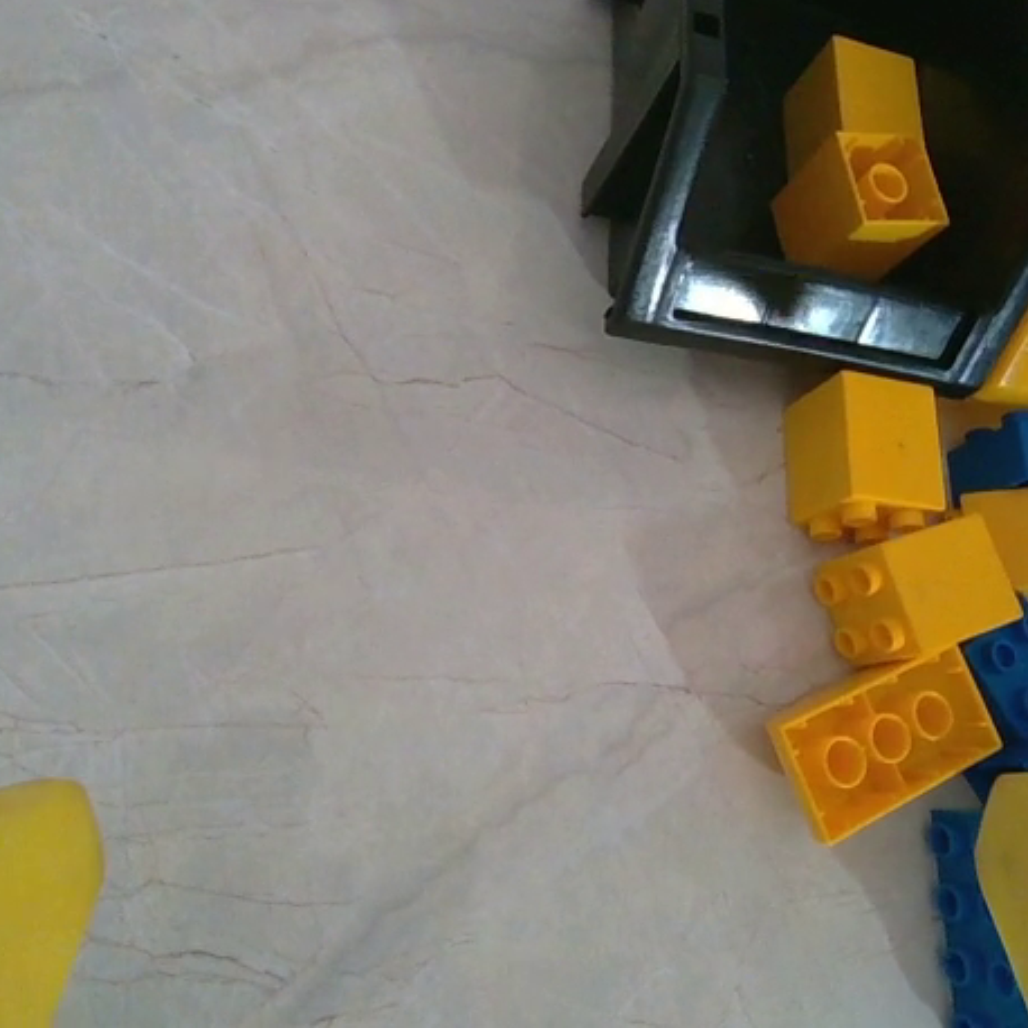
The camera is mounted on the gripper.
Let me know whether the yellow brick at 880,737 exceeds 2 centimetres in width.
yes
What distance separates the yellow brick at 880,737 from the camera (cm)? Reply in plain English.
From where the picture was taken, the yellow brick at 880,737 is about 23.9 centimetres away.
